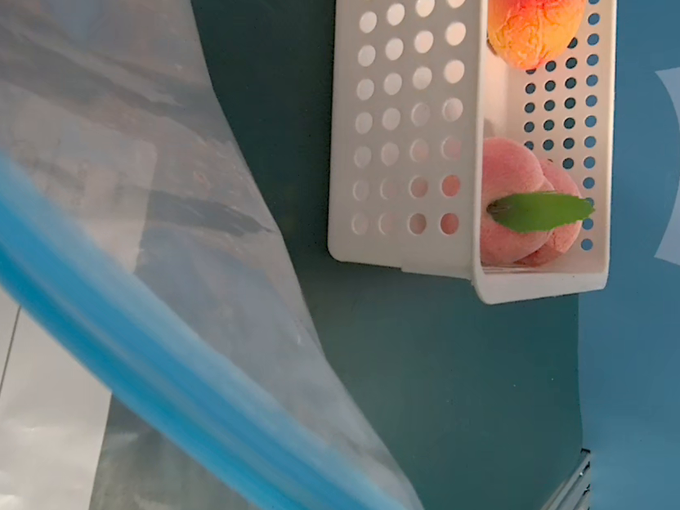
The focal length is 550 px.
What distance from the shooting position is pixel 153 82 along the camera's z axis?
0.179 metres

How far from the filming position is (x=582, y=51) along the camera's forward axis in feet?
1.331

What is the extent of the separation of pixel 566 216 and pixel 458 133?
124mm

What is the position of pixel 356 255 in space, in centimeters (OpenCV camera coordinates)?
(0.7, 0.0, 24.7)

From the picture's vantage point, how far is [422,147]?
0.222 meters

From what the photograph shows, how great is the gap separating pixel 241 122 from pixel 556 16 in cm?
25.8

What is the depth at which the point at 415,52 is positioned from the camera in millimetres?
221

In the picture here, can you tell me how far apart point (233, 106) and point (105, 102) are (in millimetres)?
53

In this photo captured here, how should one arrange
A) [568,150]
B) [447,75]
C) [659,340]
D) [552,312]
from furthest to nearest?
1. [659,340]
2. [552,312]
3. [568,150]
4. [447,75]

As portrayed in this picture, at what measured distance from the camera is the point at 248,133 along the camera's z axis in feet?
0.704

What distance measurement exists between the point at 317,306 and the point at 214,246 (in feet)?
0.223

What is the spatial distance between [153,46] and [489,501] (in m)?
0.404

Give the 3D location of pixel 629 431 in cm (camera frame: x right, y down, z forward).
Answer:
(35.5, 20.2, 68.2)

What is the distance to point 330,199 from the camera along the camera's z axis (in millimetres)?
258

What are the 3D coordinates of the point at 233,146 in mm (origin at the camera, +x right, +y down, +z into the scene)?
(-41, -39, 209)

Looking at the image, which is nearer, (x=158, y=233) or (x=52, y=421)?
(x=52, y=421)

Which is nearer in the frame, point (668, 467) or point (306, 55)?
point (306, 55)

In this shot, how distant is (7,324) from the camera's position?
14.7cm

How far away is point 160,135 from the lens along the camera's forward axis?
7.21 inches

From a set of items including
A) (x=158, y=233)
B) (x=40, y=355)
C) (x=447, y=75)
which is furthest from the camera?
(x=447, y=75)

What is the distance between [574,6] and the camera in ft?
1.190

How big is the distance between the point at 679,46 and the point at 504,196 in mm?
441

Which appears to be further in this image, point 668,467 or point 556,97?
point 668,467
